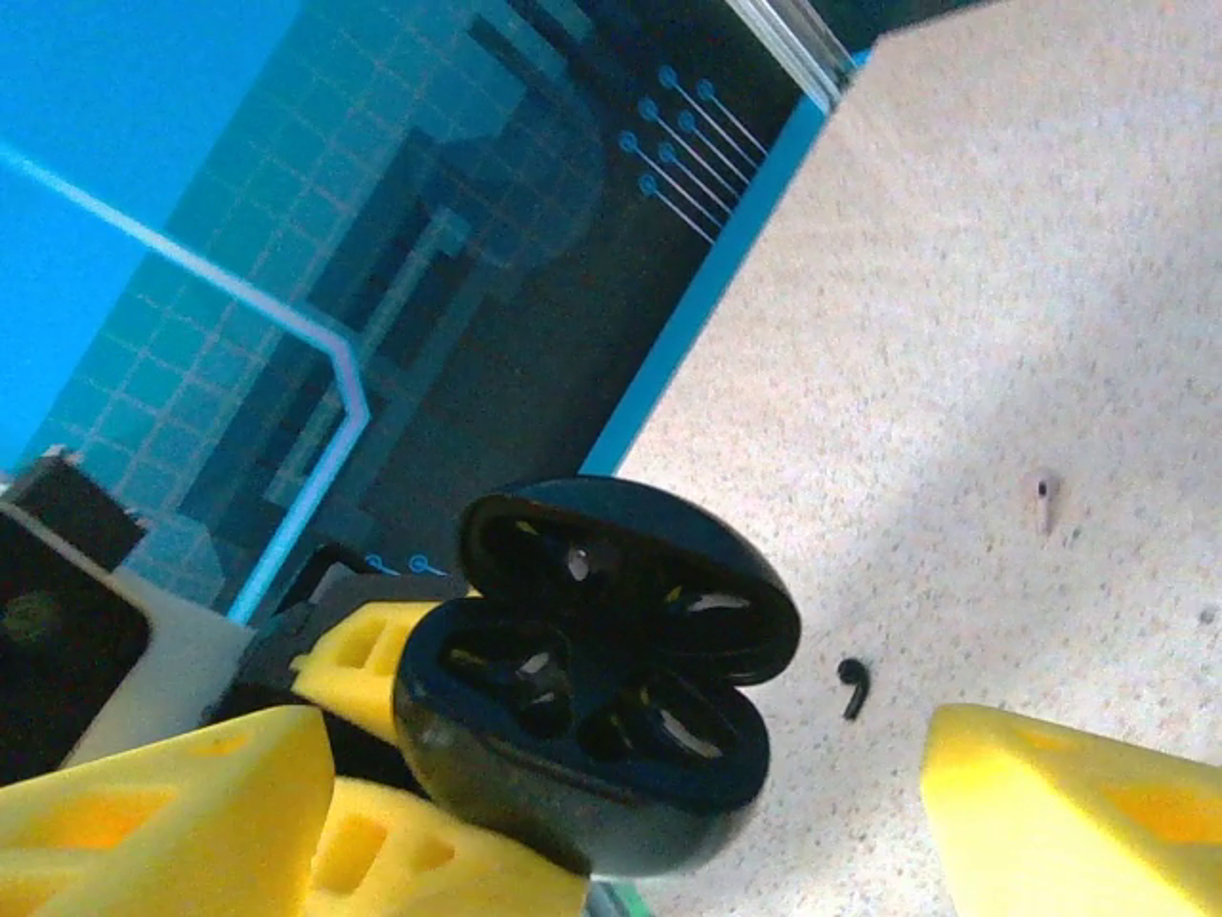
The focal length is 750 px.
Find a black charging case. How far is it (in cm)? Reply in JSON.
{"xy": [575, 717], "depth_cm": 9.0}
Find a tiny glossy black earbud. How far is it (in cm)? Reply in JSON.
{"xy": [850, 669], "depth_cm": 40.3}
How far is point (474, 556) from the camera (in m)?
0.10
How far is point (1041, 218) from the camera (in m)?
0.46
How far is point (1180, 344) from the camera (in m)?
0.36
